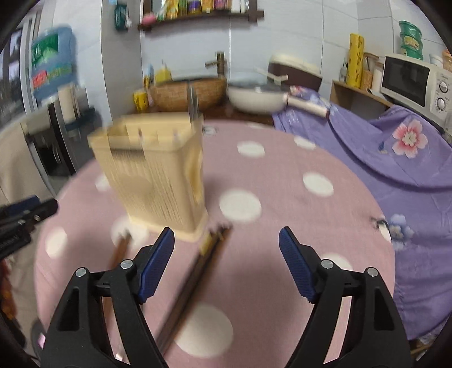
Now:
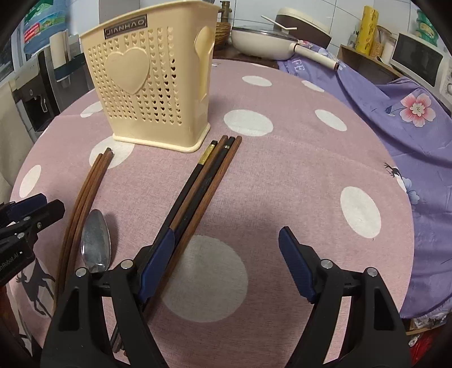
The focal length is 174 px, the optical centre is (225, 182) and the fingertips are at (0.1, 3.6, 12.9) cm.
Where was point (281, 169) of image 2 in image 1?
[264, 251]
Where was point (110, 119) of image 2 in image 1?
[124, 204]
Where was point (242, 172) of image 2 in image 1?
[232, 257]
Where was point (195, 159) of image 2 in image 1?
[197, 247]
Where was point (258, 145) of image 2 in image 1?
[246, 231]
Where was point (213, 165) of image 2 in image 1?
[210, 254]
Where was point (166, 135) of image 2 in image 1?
[172, 225]
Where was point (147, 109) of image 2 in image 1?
[155, 207]
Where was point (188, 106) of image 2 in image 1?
[187, 211]
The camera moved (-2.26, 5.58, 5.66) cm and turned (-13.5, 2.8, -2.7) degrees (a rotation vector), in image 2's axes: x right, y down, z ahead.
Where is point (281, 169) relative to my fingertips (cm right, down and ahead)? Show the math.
Same point in image 1: (264, 251)
Lens distortion: too large to triangulate
Estimated depth: about 18.4 cm
Right of the camera: about 6.1 cm
Down from the camera: about -1.4 cm
From the fingertips = (right, down, depth) - fingertips = (6.1, -1.4, 18.4) - (0.1, 3.6, 12.9) = (6.0, -5.0, 5.5) cm
Between the fingers? no
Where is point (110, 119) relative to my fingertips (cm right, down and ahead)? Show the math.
Same point in image 1: (124, 204)
Lens distortion: too large to triangulate
Estimated depth: about 17.8 cm
Right of the camera: about -14.8 cm
Down from the camera: about -8.1 cm
From the fingertips = (right, down, depth) - fingertips = (-14.8, -8.1, 17.8) - (0.1, 3.6, 12.9) = (-14.9, -11.7, 4.9) cm
Between the fingers? no
